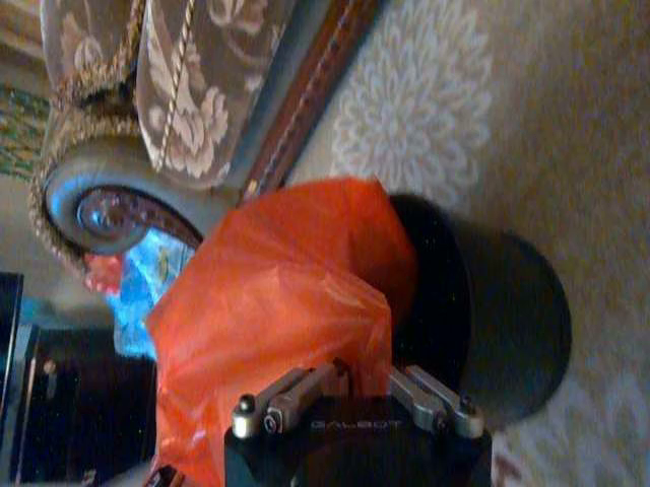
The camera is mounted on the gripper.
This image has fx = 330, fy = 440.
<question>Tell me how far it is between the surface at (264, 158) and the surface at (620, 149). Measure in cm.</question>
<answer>about 72.6cm</answer>
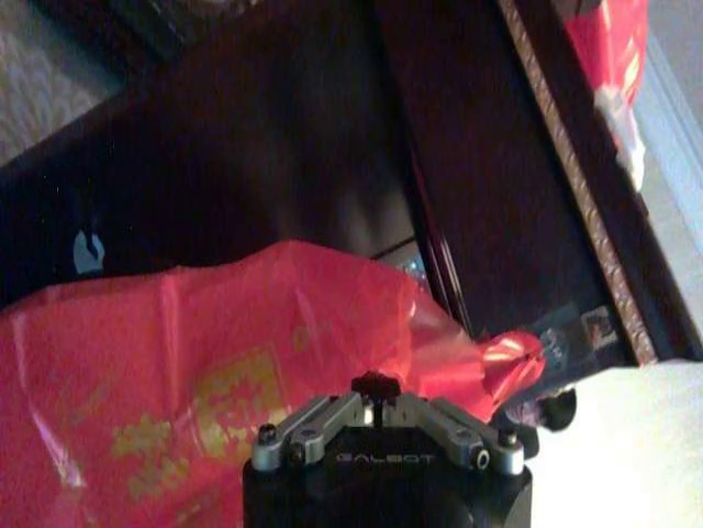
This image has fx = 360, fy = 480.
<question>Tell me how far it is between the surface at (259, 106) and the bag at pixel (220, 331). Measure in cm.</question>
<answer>about 29.5cm</answer>
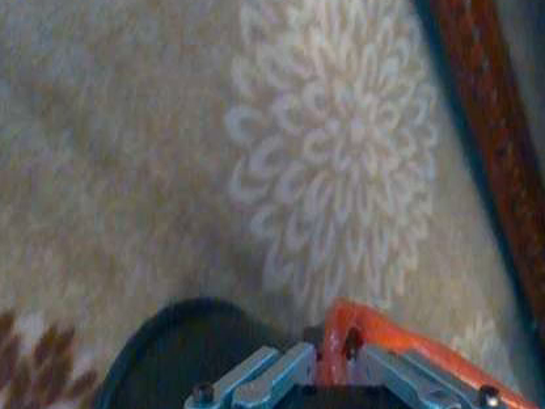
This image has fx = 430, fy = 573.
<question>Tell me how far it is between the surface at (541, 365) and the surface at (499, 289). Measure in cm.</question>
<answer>about 28.3cm</answer>
